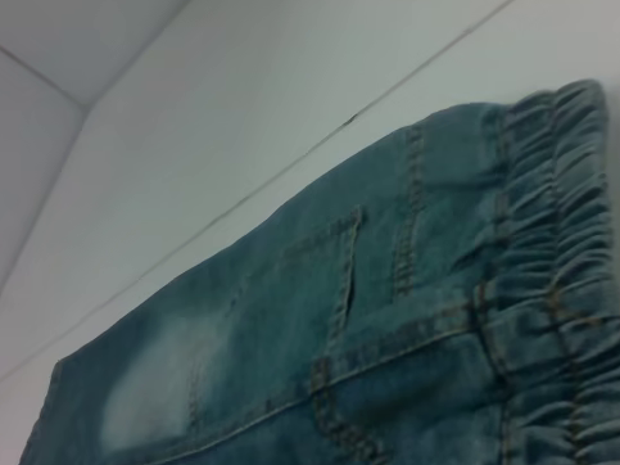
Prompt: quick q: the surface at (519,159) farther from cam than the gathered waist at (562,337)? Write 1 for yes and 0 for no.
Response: 1

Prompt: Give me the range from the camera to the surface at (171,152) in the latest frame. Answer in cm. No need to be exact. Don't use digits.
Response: Seventy-nine centimetres.

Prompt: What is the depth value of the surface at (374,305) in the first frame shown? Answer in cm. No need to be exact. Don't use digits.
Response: Thirty-one centimetres.

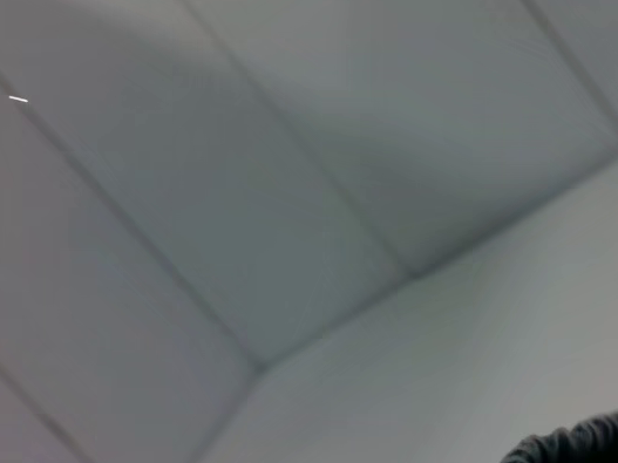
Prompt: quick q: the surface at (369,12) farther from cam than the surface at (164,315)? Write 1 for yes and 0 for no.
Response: 0

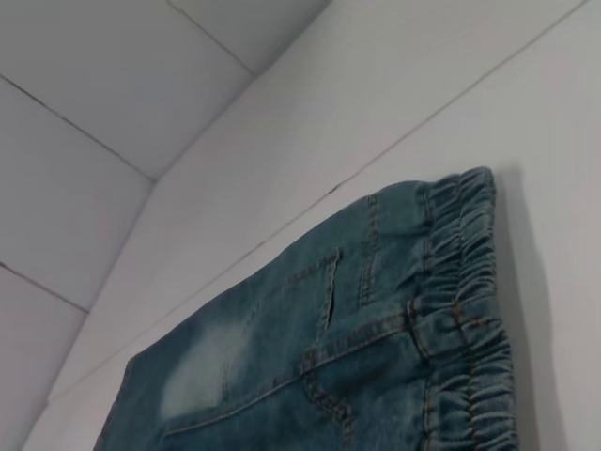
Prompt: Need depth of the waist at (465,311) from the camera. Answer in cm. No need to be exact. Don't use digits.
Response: Twenty-six centimetres.

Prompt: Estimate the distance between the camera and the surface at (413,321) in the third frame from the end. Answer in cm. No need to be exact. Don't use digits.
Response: Twenty-six centimetres.

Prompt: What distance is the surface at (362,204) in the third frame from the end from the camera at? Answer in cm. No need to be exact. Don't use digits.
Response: Thirty-seven centimetres.

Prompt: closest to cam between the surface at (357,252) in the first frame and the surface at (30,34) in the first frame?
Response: The surface at (357,252) in the first frame.

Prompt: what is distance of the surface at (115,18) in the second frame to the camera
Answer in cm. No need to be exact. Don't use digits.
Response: Eighty-seven centimetres.

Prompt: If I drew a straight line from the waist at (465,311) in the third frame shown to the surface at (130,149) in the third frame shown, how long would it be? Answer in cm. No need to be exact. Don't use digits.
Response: One hundred fourteen centimetres.

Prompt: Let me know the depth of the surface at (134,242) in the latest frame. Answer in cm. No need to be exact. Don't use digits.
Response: One hundred sixteen centimetres.

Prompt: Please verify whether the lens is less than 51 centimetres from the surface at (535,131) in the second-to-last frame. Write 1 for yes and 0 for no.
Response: 0

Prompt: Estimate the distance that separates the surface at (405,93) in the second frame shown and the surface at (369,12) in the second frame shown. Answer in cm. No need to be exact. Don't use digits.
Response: Nine centimetres.

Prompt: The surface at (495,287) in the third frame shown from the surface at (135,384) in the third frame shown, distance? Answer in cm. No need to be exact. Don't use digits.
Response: Forty-seven centimetres.

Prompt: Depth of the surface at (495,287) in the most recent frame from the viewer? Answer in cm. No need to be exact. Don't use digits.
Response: Twenty-seven centimetres.

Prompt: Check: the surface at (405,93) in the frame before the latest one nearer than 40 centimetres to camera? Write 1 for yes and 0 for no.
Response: 0

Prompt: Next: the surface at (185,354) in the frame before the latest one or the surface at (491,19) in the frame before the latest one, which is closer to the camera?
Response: The surface at (491,19) in the frame before the latest one.

